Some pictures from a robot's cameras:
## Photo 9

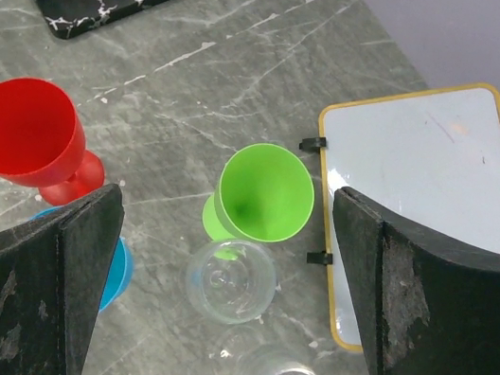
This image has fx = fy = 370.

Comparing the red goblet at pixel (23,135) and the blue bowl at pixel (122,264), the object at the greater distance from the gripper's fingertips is the red goblet.
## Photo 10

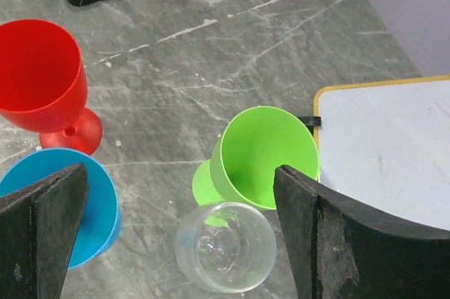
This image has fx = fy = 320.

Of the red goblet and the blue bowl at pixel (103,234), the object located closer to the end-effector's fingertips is the blue bowl.
